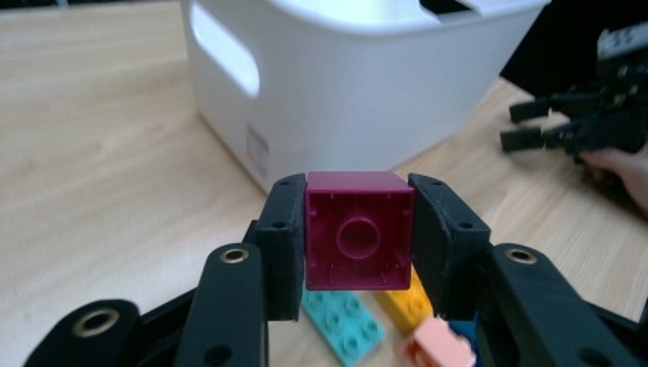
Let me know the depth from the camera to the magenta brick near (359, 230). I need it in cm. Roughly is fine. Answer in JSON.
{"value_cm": 10}
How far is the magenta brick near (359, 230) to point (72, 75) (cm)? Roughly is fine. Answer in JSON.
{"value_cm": 34}
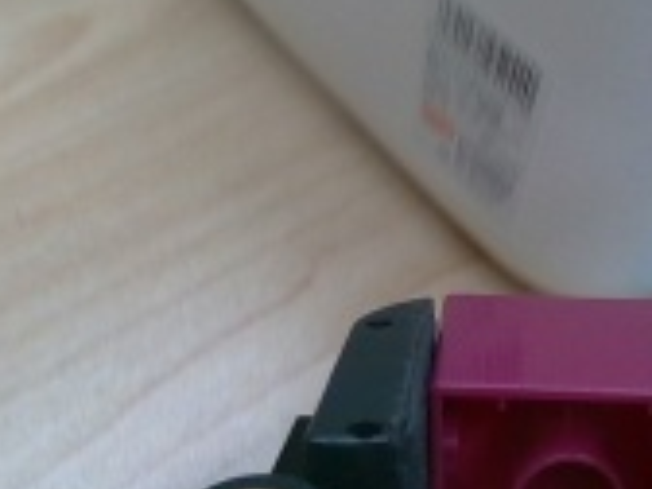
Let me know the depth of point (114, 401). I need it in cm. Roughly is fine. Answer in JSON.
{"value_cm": 17}
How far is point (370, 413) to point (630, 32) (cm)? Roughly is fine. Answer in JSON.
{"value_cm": 7}
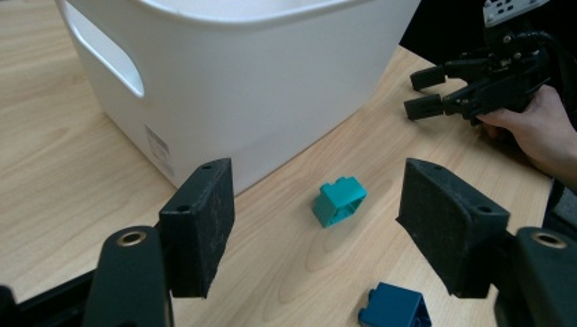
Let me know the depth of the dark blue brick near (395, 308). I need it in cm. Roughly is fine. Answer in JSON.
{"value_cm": 18}
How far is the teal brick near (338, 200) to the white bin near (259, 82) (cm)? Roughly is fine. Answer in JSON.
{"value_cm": 11}
